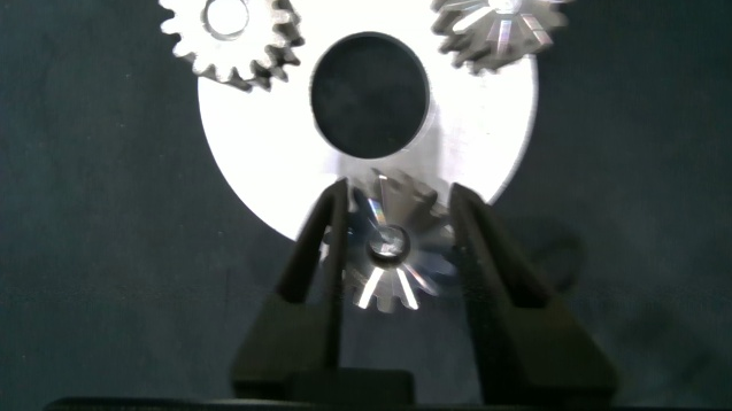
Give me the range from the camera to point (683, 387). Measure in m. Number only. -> 0.197
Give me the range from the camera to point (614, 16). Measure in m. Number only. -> 0.160
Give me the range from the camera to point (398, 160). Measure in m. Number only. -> 0.159
